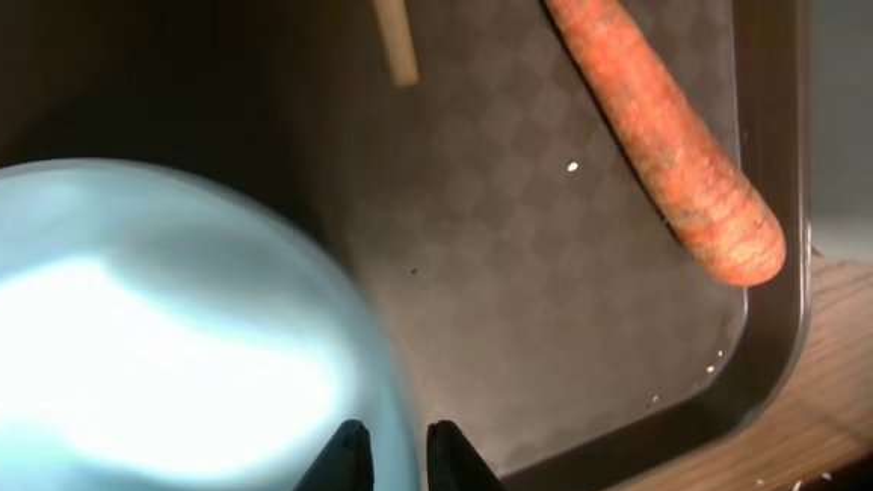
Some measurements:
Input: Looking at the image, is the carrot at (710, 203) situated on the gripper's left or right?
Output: right
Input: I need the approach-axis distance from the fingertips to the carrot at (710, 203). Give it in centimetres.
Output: roughly 8 cm
